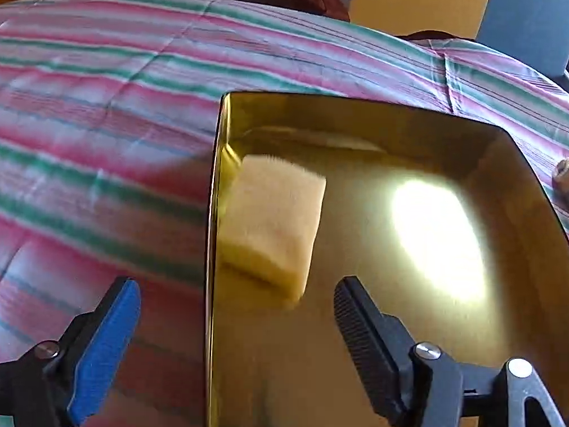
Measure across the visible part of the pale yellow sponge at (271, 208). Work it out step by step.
Physical size ≈ 7.8 cm
Opposite edges: (257, 278), (282, 159)
Size in the image = √((282 - 257)² + (278 - 159)²) = 122 px
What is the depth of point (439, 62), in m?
0.42
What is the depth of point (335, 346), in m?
0.19
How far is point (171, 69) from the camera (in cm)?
35.2
